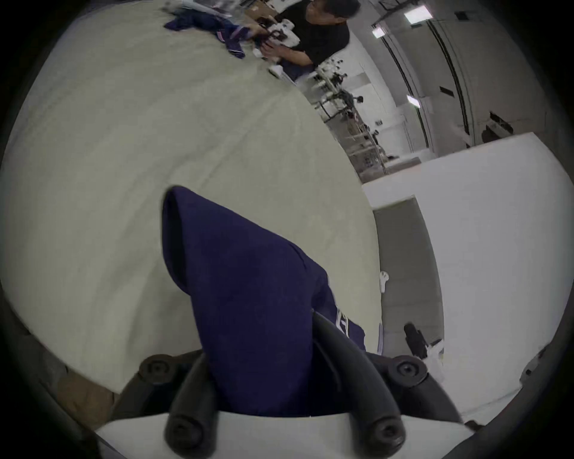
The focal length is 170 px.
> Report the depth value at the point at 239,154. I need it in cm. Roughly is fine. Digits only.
27
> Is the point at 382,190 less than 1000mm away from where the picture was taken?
No.
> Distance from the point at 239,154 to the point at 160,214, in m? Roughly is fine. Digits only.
0.17
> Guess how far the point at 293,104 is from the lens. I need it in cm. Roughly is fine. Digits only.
55
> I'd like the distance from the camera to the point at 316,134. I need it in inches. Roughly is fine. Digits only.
25
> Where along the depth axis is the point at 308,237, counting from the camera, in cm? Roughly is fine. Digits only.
38
